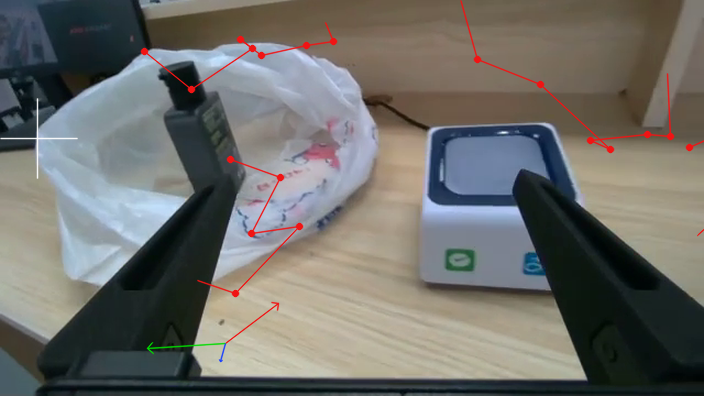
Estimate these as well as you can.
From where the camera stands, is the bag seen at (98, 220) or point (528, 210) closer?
point (528, 210)
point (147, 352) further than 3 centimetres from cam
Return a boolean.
true
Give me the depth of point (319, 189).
about 30.0 centimetres
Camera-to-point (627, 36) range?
about 41.8 centimetres
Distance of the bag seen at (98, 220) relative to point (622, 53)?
about 57.6 centimetres
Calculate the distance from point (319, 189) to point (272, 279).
about 8.1 centimetres
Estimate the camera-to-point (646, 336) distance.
about 6.6 centimetres
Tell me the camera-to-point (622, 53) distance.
about 42.9 centimetres
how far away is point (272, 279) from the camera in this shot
about 27.2 centimetres
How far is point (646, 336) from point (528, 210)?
about 5.0 centimetres
